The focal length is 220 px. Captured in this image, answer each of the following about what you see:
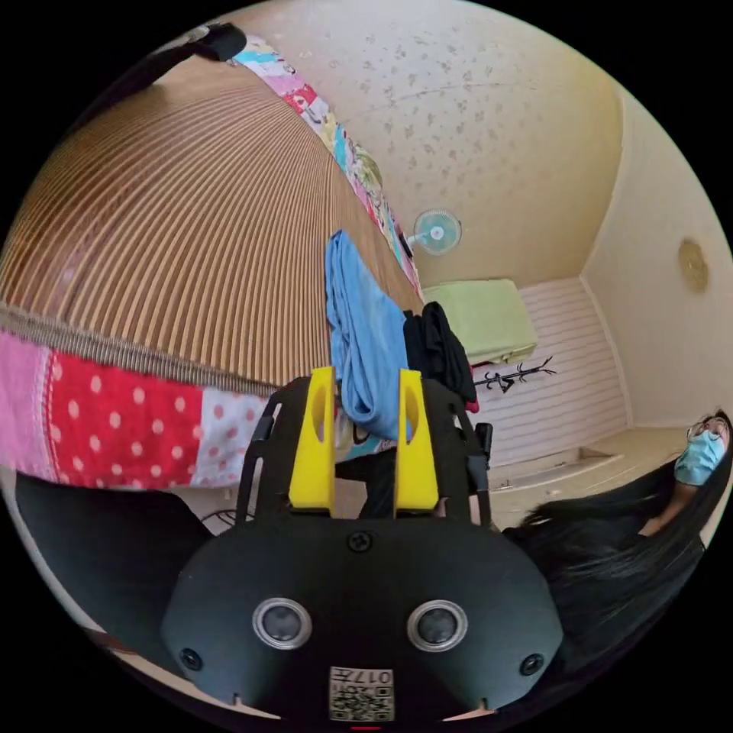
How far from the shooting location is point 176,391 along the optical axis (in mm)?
113

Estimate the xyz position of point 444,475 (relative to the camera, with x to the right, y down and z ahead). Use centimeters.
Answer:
(2.7, 3.6, 6.8)

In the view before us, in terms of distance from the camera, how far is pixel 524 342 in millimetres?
2113

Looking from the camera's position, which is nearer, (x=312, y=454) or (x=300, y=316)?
(x=312, y=454)

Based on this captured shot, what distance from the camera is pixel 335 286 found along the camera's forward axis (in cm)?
33.3

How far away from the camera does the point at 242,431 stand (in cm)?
16.2

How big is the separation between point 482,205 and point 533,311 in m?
1.85

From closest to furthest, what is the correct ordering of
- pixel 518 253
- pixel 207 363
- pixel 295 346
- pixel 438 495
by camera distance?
pixel 438 495 < pixel 207 363 < pixel 295 346 < pixel 518 253

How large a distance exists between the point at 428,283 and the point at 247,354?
2675 mm

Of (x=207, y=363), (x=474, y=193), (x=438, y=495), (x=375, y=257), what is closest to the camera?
(x=438, y=495)

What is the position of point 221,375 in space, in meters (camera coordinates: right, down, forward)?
(-0.115, 0.001, 0.147)

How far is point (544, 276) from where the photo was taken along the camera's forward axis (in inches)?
88.35

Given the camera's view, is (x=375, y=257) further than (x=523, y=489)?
No

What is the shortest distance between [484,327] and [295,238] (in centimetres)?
249.5

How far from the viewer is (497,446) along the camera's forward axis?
253.9 cm

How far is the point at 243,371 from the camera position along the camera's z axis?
0.554ft

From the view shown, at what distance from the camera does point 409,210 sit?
1509mm

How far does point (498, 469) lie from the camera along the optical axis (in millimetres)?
2497

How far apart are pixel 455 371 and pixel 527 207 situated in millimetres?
2081

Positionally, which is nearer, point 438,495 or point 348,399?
point 438,495

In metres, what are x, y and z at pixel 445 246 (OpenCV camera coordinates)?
(0.637, -1.039, 1.521)

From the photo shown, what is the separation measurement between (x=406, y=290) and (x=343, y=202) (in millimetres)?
616

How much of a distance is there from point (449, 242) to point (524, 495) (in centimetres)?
220.0
